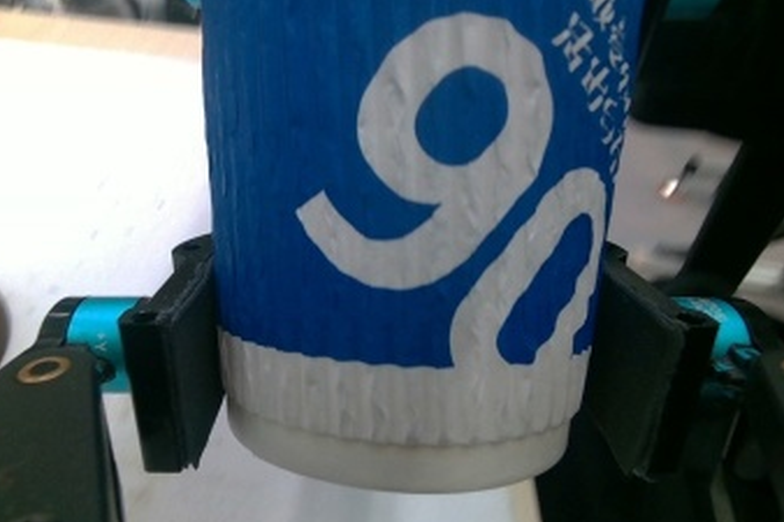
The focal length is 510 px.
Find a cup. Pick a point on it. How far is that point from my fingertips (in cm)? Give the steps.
Where the fingertips would meet: at (391, 292), depth: about 11.4 cm
Cup: at (418, 100), depth: about 6.3 cm
Forward = object depth - fingertip depth = 6.3 - 11.4 = -5.1 cm
Right of the fingertips: about -0.1 cm
Down from the fingertips: about -2.7 cm
Straight-line distance = sqrt(forward^2 + right^2 + down^2) = sqrt((-5.1)^2 + (-0.1)^2 + (-2.7)^2) = 5.8 cm
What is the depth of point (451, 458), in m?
0.074
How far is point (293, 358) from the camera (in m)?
0.076
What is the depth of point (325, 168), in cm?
6.7
